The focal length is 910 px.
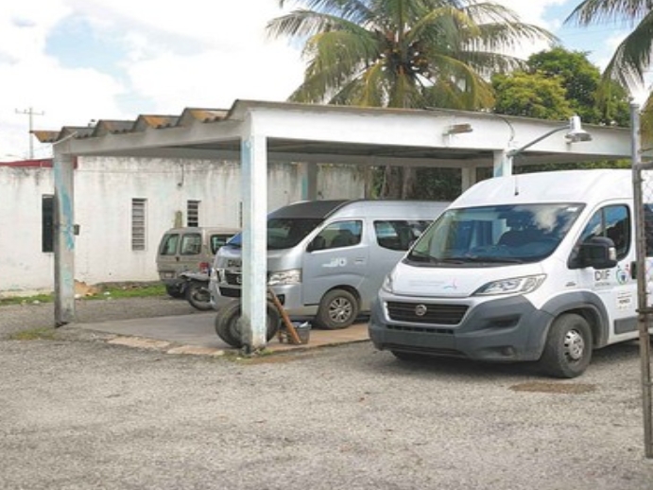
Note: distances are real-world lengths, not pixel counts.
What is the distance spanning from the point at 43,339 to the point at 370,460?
8.73 meters

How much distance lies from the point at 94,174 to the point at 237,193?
4.05 meters

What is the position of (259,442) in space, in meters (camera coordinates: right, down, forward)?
(-0.50, 1.48, 6.84)

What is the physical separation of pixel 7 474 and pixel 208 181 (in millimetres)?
18859

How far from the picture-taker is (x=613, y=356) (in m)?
10.5

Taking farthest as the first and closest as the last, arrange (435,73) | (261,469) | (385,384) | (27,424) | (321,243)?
(435,73) → (321,243) → (385,384) → (27,424) → (261,469)

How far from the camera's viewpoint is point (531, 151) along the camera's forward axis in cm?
1485

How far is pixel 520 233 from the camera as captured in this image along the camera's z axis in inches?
382

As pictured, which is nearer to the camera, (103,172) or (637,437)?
(637,437)

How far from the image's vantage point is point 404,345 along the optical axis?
9.45 metres

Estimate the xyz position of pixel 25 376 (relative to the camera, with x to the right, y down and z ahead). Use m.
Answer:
(-3.38, 1.47, 10.34)

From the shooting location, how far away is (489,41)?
20243 millimetres

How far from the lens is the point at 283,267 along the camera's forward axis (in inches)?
510

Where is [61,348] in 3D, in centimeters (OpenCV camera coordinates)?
(-363, 142, 1259)

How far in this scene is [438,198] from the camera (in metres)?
24.4

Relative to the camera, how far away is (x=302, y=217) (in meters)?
13.9

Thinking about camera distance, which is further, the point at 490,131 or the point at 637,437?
the point at 490,131

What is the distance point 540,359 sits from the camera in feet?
29.7

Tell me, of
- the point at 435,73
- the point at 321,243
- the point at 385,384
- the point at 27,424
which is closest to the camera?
the point at 27,424

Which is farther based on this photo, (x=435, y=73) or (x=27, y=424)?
(x=435, y=73)

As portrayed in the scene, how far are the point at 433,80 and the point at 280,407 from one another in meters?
13.5

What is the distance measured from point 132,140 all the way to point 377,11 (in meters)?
8.26

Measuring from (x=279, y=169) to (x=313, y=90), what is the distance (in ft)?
19.5
